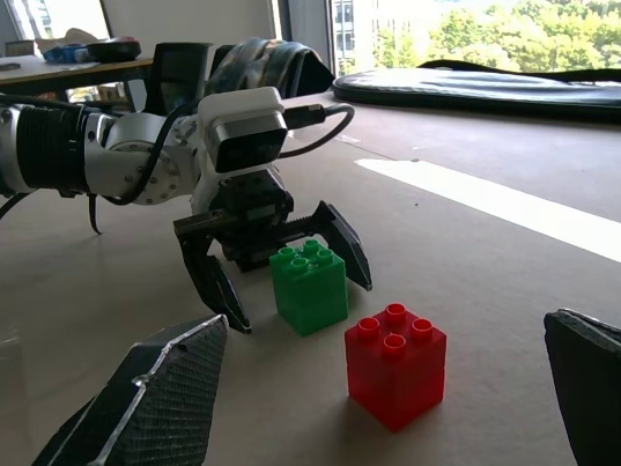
> Using depth, how far is the red cube near x=394, y=348 from the green cube near x=310, y=281?
about 82 millimetres
> Check whether the width of the green cube near x=310, y=281 is under 30 millimetres.
no
